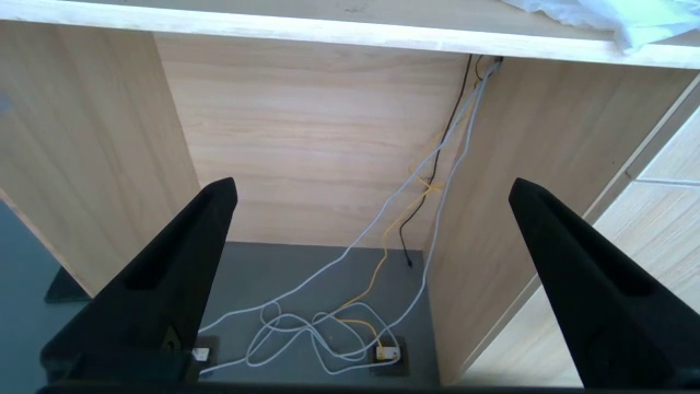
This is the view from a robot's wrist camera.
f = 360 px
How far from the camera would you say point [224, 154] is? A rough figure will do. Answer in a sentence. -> From the lens, point [224, 154] is about 98 cm away.
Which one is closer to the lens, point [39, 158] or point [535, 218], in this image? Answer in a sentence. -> Comparing how far point [39, 158] and point [535, 218] are from the camera, the nearer is point [535, 218].
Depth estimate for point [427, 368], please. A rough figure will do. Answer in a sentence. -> The distance from the camera to point [427, 368] is 102 cm.
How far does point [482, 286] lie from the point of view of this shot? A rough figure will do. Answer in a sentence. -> The estimated depth of point [482, 286] from the camera is 77 cm.
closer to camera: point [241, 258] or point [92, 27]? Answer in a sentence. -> From the camera's viewpoint, the closer of point [241, 258] and point [92, 27] is point [92, 27].
